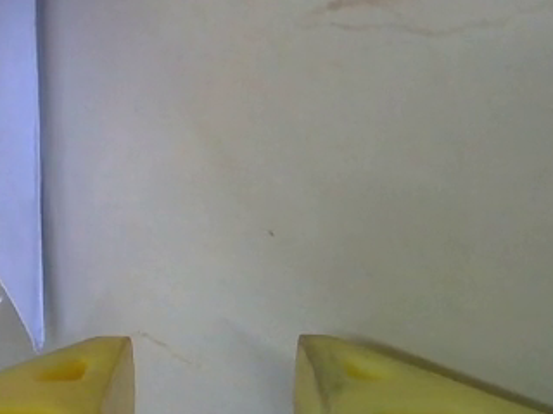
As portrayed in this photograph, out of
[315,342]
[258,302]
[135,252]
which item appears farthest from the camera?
[135,252]

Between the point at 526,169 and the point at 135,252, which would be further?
the point at 135,252

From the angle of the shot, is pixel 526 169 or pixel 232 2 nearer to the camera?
pixel 526 169

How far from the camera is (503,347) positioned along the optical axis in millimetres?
83

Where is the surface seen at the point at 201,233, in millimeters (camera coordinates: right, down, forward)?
(-13, 5, 119)

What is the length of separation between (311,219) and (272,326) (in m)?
0.024

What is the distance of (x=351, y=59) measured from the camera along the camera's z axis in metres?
0.083

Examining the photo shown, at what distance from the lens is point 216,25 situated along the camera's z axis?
0.098 meters

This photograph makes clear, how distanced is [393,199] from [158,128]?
0.160 feet

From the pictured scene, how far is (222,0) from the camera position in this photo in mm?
95

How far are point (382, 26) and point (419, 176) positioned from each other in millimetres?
18

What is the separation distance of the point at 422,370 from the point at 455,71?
0.115 feet

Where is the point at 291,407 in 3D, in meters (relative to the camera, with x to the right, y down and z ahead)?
(0.002, 0.033, 0.116)

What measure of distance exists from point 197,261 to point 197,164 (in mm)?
19

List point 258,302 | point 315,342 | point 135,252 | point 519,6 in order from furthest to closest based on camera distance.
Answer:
1. point 135,252
2. point 258,302
3. point 315,342
4. point 519,6

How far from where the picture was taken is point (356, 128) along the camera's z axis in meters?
0.086

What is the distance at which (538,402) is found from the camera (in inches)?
3.22

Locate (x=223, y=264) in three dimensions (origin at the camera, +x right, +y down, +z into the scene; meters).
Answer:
(-0.009, 0.010, 0.117)

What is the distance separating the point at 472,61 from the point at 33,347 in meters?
0.169

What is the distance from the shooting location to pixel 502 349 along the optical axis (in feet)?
0.272

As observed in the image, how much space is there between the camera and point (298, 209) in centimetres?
9.9

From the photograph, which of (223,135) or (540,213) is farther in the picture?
(223,135)

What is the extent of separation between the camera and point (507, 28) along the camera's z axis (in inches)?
2.70
